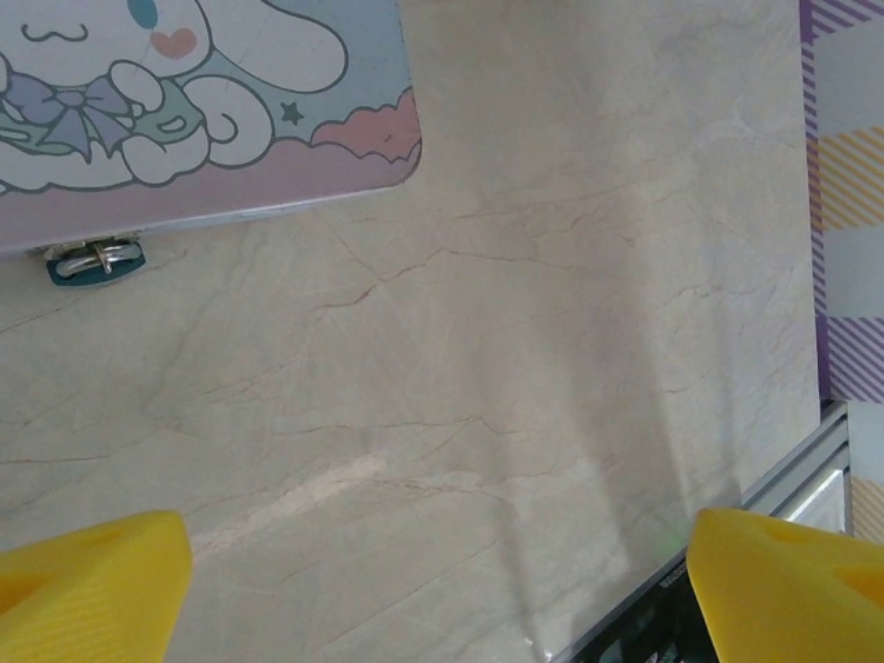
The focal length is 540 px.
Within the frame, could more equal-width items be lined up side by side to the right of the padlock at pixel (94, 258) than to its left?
yes
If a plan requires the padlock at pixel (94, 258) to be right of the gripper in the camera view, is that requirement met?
no
